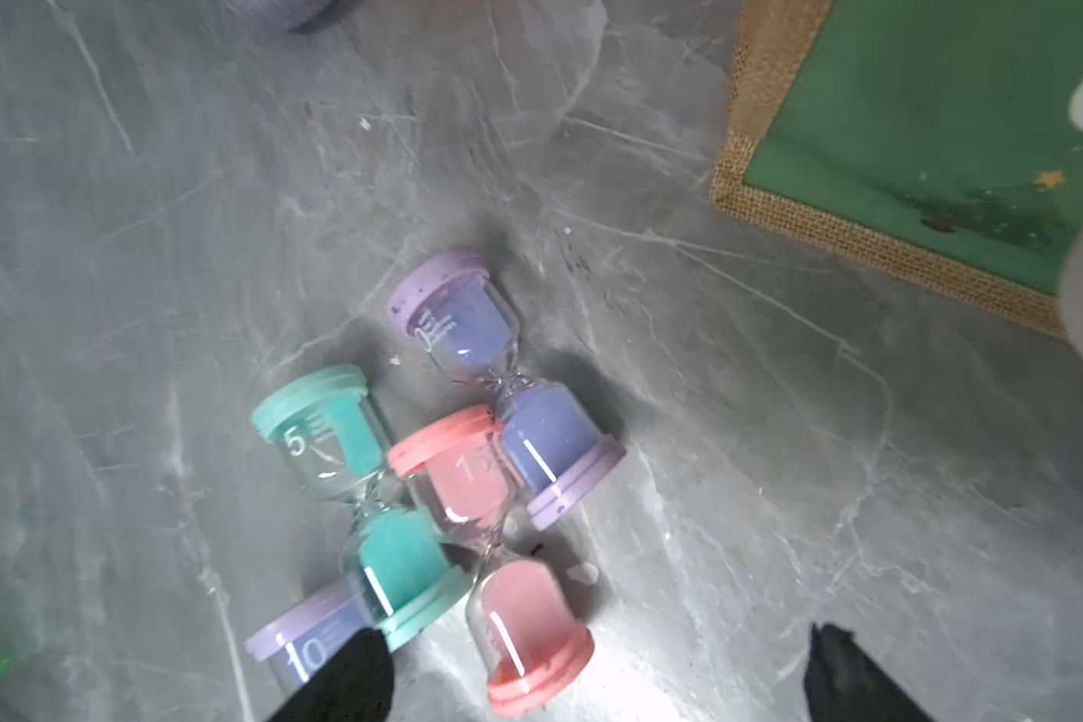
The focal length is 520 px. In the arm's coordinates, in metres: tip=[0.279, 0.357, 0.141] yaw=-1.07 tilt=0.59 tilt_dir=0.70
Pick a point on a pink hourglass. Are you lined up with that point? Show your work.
Pink hourglass: at (516, 616)
Going straight down, the gripper lands at: (624, 528)
Offset right in the image ≈ -0.040 m
Offset up in the image ≈ -0.027 m
Image right, in the arm's axes = (cos(yaw), sin(yaw)) = (cos(-1.07), sin(-1.07)) = (0.480, -0.877)
Image up, in the arm's axes = (-sin(yaw), cos(yaw)) = (0.877, 0.480)
Move = offset right · image right + offset up · image up = -0.040 · (0.480, -0.877) + (-0.027) · (0.877, 0.480) = (-0.043, 0.022) m
New position = tip + move = (0.279, 0.357) + (-0.043, 0.022) = (0.236, 0.379) m
Distance to move = √((-0.043)² + 0.022²) = 0.048 m
Lined up (within 0.02 m)? 0.048 ≥ 0.02, so no
